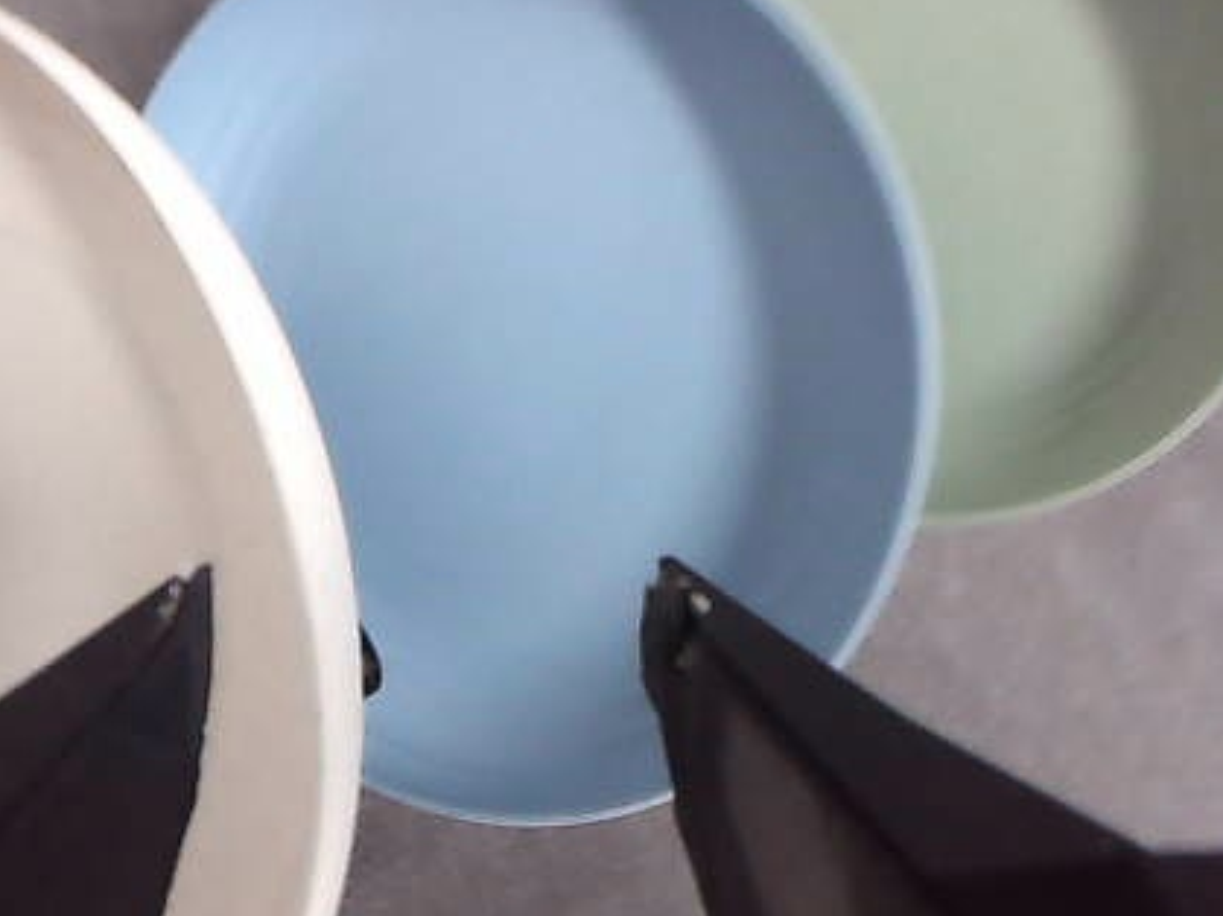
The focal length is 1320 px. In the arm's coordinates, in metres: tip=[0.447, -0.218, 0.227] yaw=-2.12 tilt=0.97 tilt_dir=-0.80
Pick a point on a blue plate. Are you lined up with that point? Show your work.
Blue plate: at (570, 220)
Going straight down, the gripper lands at: (334, 710)
Offset right in the image ≈ 0.063 m
Offset up in the image ≈ 0.127 m
Image right, in the arm's axes = (cos(yaw), sin(yaw)) = (cos(-2.12), sin(-2.12)) = (-0.522, -0.853)
Image up, in the arm's axes = (-sin(yaw), cos(yaw)) = (0.853, -0.522)
Move = offset right × image right + offset up × image up = 0.063 × (-0.522, -0.853) + 0.127 × (0.853, -0.522) = (0.075, -0.120) m
New position = tip + move = (0.447, -0.218) + (0.075, -0.120) = (0.522, -0.338) m
Length of the move = √(0.075² + (-0.120)²) = 0.142 m
Lined up (within 0.02 m)? 0.142 ≥ 0.02, so no
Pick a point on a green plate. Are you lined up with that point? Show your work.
Green plate: at (1075, 68)
Going straight down, the gripper lands at: (334, 710)
Offset right in the image ≈ 0.205 m
Offset up in the image ≈ 0.202 m
Image right, in the arm's axes = (cos(yaw), sin(yaw)) = (cos(-2.12), sin(-2.12)) = (-0.522, -0.853)
Image up, in the arm's axes = (-sin(yaw), cos(yaw)) = (0.853, -0.522)
Move = offset right × image right + offset up × image up = 0.205 × (-0.522, -0.853) + 0.202 × (0.853, -0.522) = (0.065, -0.280) m
New position = tip + move = (0.447, -0.218) + (0.065, -0.280) = (0.512, -0.498) m
Length of the move = √(0.065² + (-0.280)²) = 0.287 m
Lined up (within 0.02 m)? 0.287 ≥ 0.02, so no
